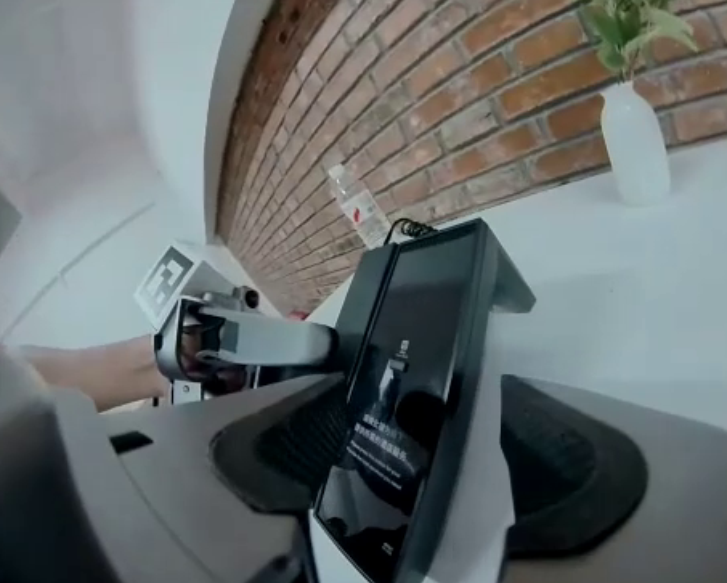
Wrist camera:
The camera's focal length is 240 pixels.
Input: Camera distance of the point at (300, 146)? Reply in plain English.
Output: Depth: 68 centimetres.
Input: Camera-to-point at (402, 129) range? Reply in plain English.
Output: Roughly 43 centimetres.
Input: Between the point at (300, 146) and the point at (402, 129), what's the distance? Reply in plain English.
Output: My estimate is 39 centimetres.
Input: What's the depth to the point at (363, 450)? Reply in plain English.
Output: Close to 12 centimetres.
